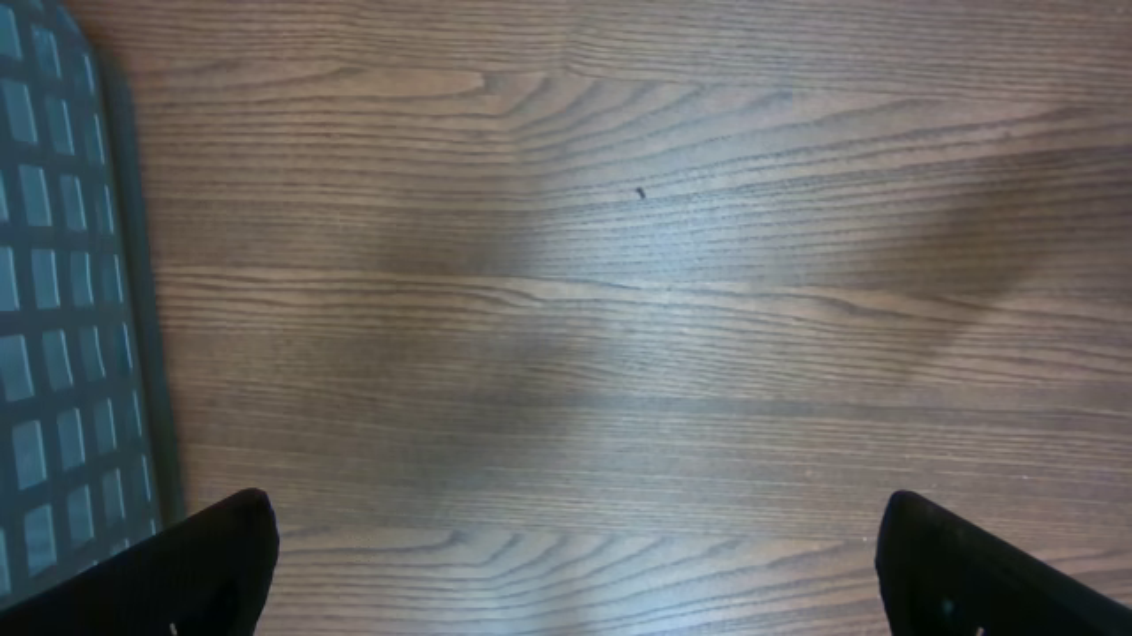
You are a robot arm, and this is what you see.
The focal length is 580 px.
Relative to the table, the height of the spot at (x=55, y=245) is 75 mm.
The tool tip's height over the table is 261 mm.
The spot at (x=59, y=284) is 76 mm above the table.
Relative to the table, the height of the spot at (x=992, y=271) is 0 mm.
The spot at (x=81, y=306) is 62 mm above the table.
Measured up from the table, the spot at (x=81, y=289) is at 60 mm.
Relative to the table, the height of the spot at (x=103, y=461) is 61 mm.
